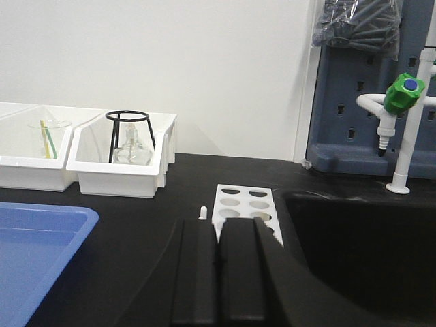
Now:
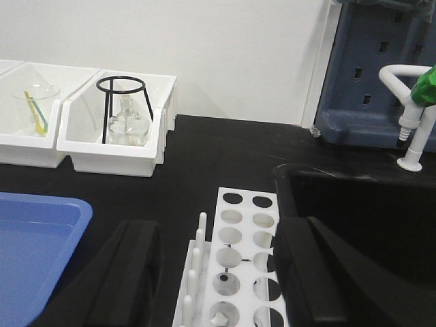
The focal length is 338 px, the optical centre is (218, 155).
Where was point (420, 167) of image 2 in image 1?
[408, 190]
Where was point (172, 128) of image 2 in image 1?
[173, 161]
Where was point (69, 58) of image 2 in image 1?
[79, 103]
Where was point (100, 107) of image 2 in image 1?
[106, 141]
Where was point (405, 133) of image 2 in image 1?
[384, 142]
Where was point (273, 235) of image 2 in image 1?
[268, 214]
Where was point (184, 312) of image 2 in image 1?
hidden
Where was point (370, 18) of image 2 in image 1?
[346, 61]
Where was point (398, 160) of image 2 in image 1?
[387, 185]
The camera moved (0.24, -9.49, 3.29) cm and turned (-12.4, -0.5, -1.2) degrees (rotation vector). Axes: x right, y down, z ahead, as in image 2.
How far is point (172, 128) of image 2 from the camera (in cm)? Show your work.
Same point in image 1: (173, 161)
Lens distortion: small
Without the rotation = (173, 161) rotated by (12.4, 0.5, 1.2) degrees = (176, 86)
Disparity in y = 86 - 128 = -42 px
Pixels from centre = 86 - 155 = -69 px
Depth = (focal length · move down - pixels from centre · move ahead) / disparity = (338 · (-9.49) - (-69) · 3.29) / (-42) = (-3207.62 - (-227.01)) / (-42) = -2980.61 / (-42) = 71.0 cm
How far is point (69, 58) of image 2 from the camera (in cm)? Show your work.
Same point in image 1: (79, 103)
Lens distortion: small
Without the rotation = (79, 103) rotated by (12.4, 0.5, 1.2) degrees = (76, 21)
Disparity in y = 21 - 58 = -37 px
Pixels from centre = 21 - 155 = -134 px
Depth = (focal length · move down - pixels from centre · move ahead) / disparity = (338 · (-9.49) - (-134) · 3.29) / (-37) = (-3207.62 - (-440.86)) / (-37) = -2766.76 / (-37) = 74.8 cm
